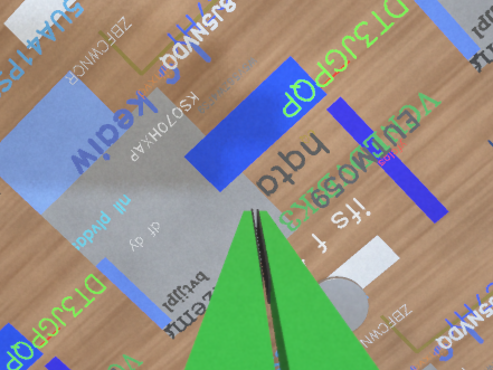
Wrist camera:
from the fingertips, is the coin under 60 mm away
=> no
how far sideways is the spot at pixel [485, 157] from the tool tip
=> 89 mm to the right
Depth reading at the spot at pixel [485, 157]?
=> around 203 mm
